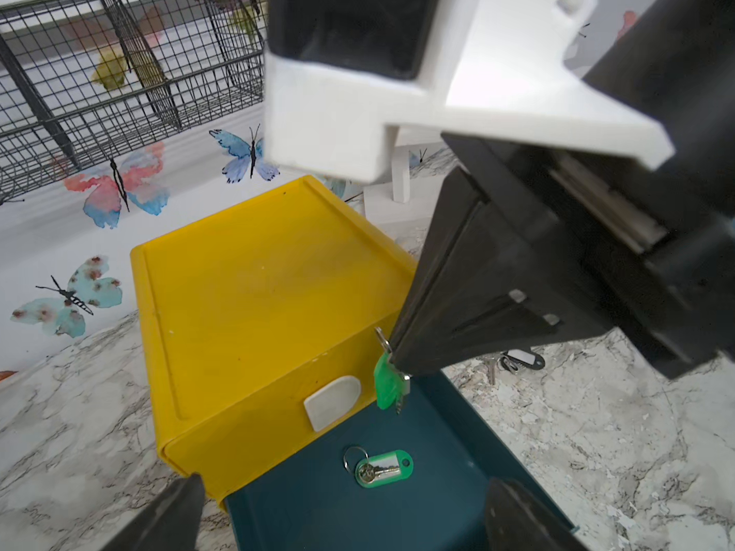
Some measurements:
Forward distance along the tool axis, fingertips to the square yellow plastic drawer box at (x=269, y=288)?
A: 3.0 in
B: 6.1 in
Answer: B
teleop check: sideways distance from claw to the square yellow plastic drawer box?
A: 1.9 in left
B: 1.9 in right
Answer: A
